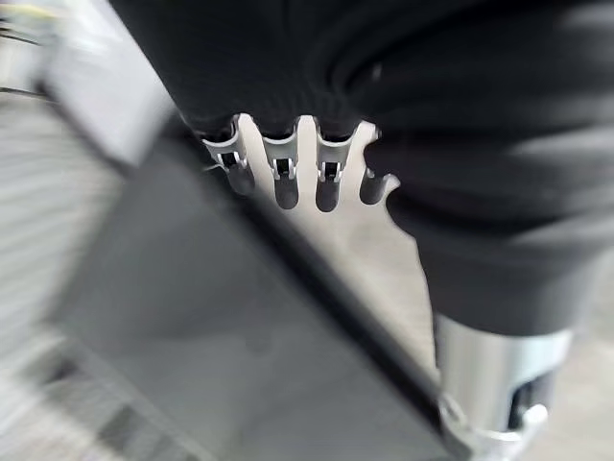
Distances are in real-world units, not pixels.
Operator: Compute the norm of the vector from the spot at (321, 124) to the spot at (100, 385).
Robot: 0.687 meters
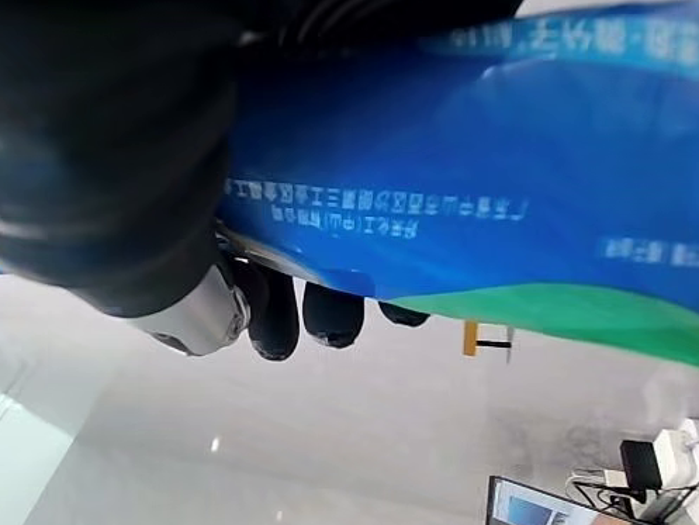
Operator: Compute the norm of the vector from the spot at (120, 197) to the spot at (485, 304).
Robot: 0.069 meters
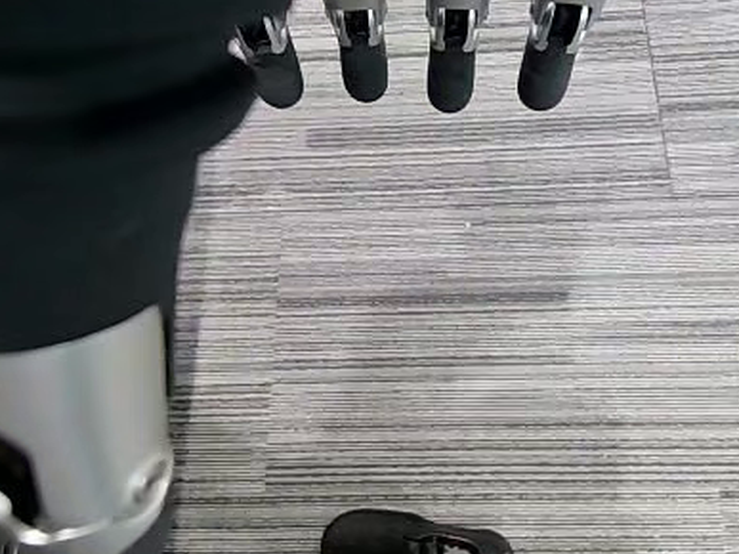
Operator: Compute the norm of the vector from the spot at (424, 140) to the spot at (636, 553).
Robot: 0.465 meters
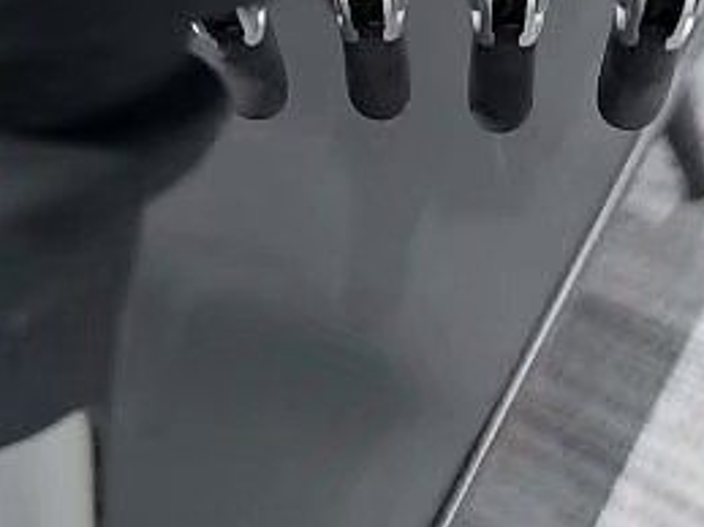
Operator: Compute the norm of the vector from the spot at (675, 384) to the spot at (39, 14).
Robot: 0.609 meters
